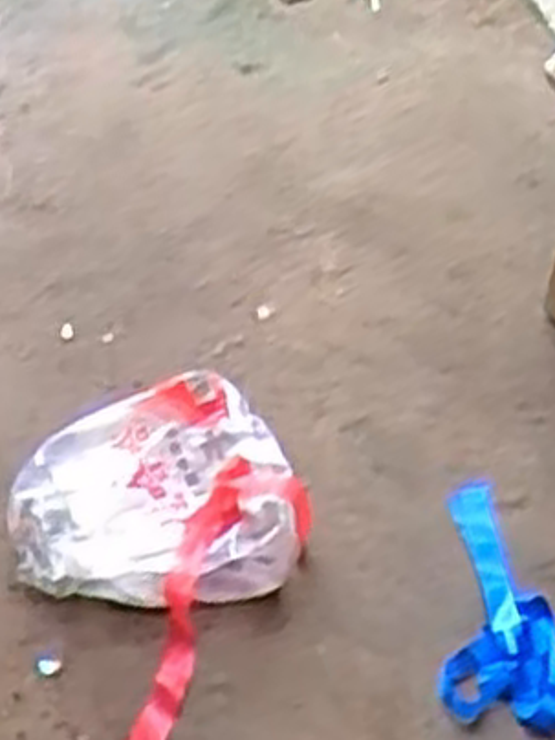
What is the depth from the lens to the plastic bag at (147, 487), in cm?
145.3
